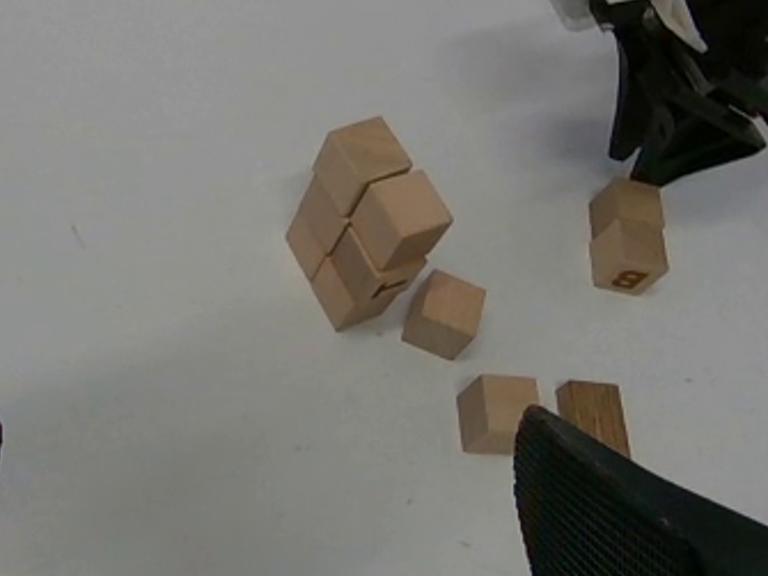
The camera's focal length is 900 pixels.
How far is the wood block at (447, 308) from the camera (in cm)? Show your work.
Real size ≈ 3.9 cm
Edges: (431, 351), (459, 281)
Apparent size = √((459 − 431)² + (351 − 281)²) = 75 px
Depth = focal length × real size / apparent size = 900 × 3.9 / 75 = 46.8 cm
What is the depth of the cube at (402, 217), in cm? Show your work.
Real size ≈ 3.9 cm
Edges: (363, 241), (438, 197)
Apparent size = √((438 − 363)² + (241 − 197)²) = 87 px
Depth = focal length × real size / apparent size = 900 × 3.9 / 87 = 40.3 cm
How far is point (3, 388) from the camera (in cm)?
40.4
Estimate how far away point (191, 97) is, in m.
0.507
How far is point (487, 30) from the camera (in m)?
0.594
